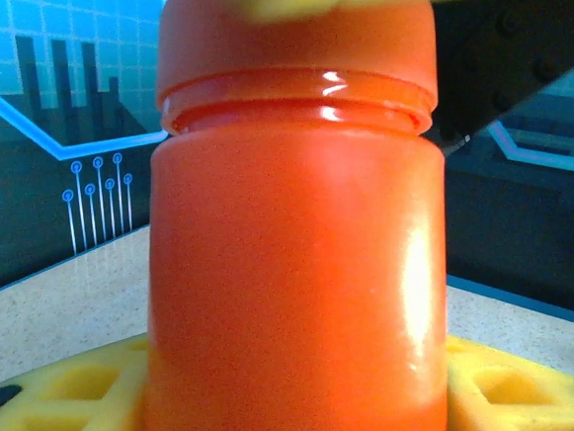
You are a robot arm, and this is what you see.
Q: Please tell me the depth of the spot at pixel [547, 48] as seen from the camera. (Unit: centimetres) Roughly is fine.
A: 9 centimetres
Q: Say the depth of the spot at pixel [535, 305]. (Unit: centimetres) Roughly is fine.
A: 58 centimetres
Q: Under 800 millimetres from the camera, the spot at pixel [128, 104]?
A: Yes
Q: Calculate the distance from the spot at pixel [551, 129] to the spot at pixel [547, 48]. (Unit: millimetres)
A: 530 millimetres
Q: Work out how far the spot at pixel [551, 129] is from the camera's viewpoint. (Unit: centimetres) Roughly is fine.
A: 52 centimetres
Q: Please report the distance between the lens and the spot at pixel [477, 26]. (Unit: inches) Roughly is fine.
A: 4 inches
